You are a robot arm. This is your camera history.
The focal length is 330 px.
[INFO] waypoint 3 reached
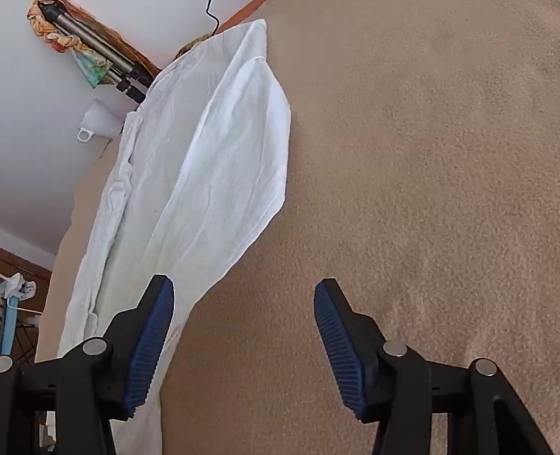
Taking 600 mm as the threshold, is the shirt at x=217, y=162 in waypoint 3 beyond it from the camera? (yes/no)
No.
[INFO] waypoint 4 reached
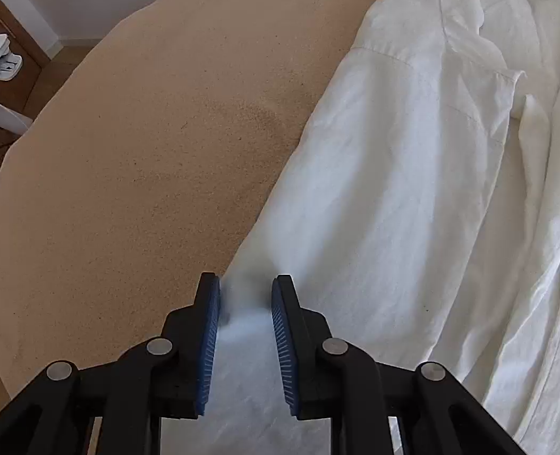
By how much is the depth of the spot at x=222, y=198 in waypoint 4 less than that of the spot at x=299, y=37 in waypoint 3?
127 mm.
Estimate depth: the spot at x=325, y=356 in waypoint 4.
78 mm.
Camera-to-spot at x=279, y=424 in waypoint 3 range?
150 mm.
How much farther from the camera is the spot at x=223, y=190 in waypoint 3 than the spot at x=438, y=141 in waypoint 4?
112 mm.
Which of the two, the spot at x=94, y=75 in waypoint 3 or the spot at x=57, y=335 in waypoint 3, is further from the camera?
The spot at x=94, y=75 in waypoint 3.
